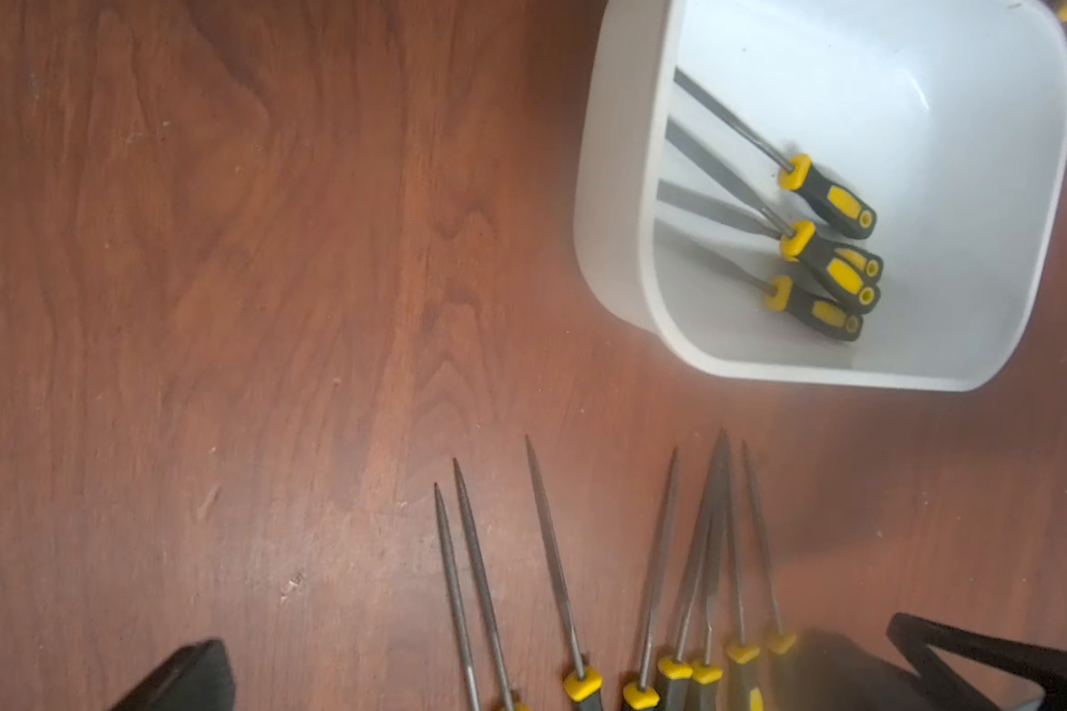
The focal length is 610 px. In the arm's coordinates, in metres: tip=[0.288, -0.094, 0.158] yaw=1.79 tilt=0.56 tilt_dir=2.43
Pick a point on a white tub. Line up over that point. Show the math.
White tub: pixel (838, 15)
Going straight down, the gripper lands at: (339, 404)
Error right in the picture ≈ 0.234 m
Error up in the picture ≈ 0.150 m
Picture right, in the arm's axes = (cos(yaw), sin(yaw)) = (cos(1.79), sin(1.79)) = (-0.217, 0.976)
Picture up, in the arm's axes = (-sin(yaw), cos(yaw)) = (-0.976, -0.217)
Move = error right × picture right + error up × picture up = 0.234 × (-0.217, 0.976) + 0.150 × (-0.976, -0.217) = (-0.197, 0.196) m
New position = tip + move = (0.288, -0.094) + (-0.197, 0.196) = (0.091, 0.102) m
Length of the move = √((-0.197)² + 0.196²) = 0.278 m
Lined up already (within 0.02 m)? 0.278 ≥ 0.02, so no
